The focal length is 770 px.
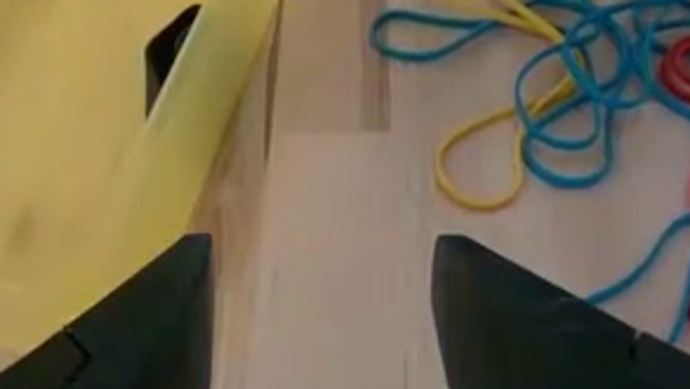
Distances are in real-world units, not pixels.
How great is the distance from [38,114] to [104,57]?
0.04 meters

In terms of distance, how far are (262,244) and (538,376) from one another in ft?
0.59

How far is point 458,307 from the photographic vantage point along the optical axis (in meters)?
0.10

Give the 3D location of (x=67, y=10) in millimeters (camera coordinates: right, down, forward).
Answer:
(-124, -81, 322)

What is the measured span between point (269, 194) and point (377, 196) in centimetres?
3.7

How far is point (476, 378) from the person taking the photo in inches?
3.70

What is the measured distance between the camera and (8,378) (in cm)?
6.4

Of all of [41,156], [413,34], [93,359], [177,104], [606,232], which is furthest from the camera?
[413,34]

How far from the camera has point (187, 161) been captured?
0.788 feet

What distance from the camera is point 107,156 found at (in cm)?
27.5

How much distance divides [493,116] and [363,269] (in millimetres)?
78

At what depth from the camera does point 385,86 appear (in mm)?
291

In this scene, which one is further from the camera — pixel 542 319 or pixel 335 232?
pixel 335 232

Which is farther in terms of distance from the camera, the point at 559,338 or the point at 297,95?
the point at 297,95

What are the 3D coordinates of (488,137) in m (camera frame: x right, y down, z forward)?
(0.050, -0.020, 0.276)

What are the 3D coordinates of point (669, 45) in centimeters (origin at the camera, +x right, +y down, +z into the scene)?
(12.1, -5.6, 29.7)

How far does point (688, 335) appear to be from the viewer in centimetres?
23.4

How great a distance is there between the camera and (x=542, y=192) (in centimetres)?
26.2

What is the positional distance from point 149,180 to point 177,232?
0.04 meters

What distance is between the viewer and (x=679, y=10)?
30.8cm

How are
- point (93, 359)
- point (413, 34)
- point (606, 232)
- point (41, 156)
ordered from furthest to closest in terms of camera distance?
point (413, 34), point (41, 156), point (606, 232), point (93, 359)

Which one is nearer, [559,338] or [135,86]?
[559,338]

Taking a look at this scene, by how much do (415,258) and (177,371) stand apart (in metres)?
0.17
